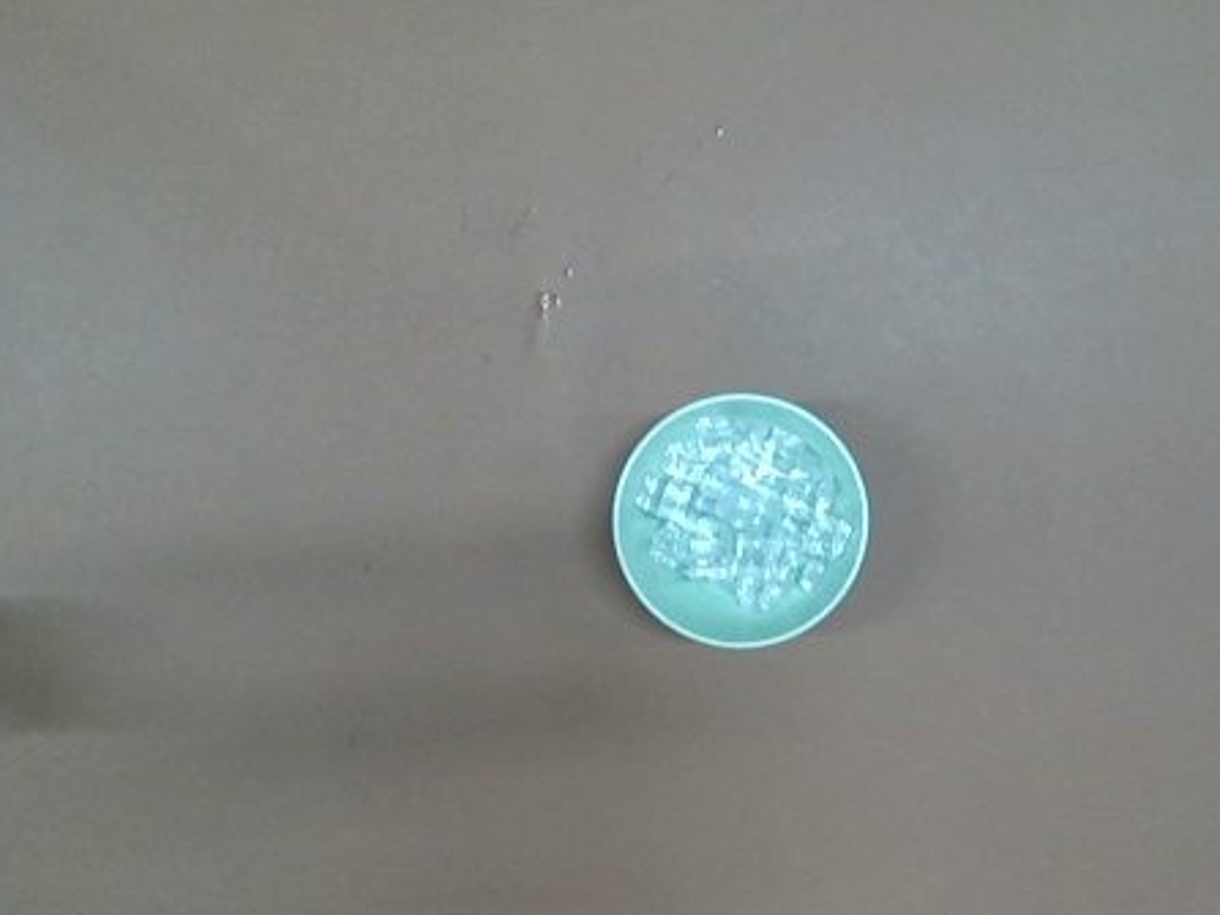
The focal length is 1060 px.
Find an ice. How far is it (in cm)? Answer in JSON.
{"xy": [743, 517], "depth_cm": 58.6}
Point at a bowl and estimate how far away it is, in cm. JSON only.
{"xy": [648, 577], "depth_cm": 58.2}
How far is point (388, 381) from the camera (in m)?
0.597
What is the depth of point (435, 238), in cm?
58.3
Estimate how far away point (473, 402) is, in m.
0.599
